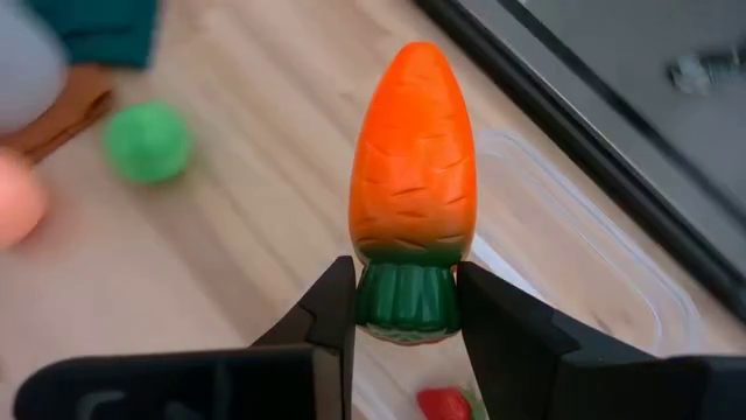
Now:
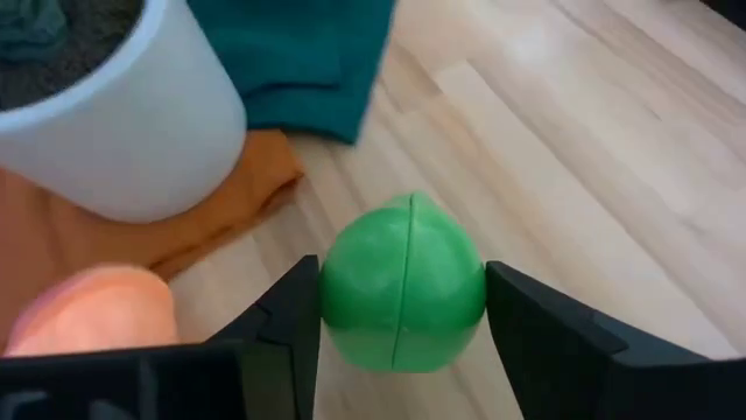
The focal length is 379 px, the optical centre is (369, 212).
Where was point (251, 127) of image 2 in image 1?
[67, 62]
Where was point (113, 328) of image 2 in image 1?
out of view
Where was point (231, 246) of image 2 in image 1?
[70, 142]
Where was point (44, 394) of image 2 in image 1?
on the gripper
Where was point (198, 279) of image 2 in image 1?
[50, 164]
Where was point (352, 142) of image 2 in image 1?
[143, 68]
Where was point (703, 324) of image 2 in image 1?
[344, 145]
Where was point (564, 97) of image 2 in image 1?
[283, 28]
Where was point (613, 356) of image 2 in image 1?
on the gripper
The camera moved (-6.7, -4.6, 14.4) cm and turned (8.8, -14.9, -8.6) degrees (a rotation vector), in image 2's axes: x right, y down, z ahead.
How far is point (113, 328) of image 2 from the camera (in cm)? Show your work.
Same point in image 1: out of view, so can't triangulate
Depth by eye ≈ 11.6 cm
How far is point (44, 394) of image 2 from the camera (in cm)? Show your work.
Same point in image 1: it moves with the camera, so can't triangulate
Depth by eye ≈ 3.5 cm
